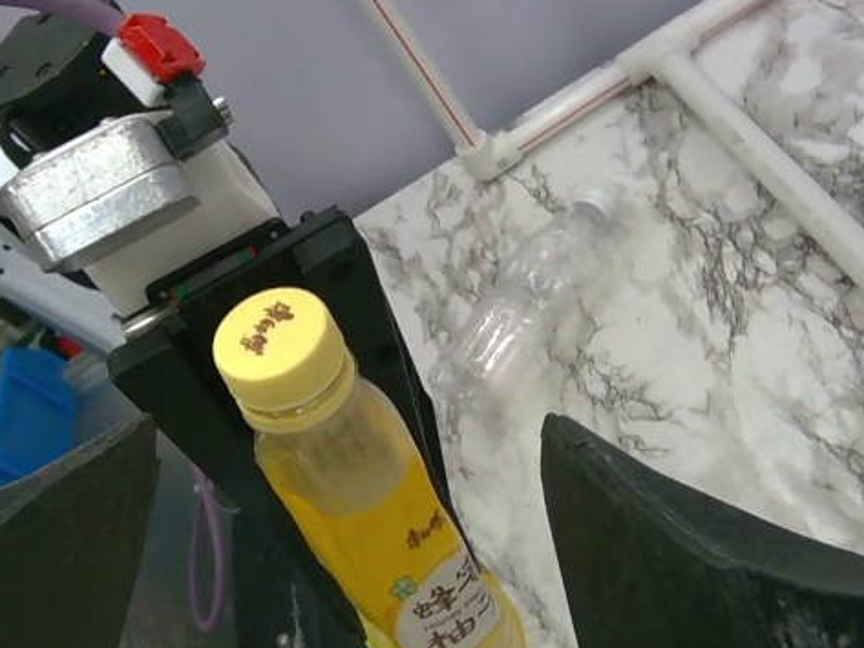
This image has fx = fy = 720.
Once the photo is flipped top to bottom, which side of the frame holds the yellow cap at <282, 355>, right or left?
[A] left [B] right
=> A
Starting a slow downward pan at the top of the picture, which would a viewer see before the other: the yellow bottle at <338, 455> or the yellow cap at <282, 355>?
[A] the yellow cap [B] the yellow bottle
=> A
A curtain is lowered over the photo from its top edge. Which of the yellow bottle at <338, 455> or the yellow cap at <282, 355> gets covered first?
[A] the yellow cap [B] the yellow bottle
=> A
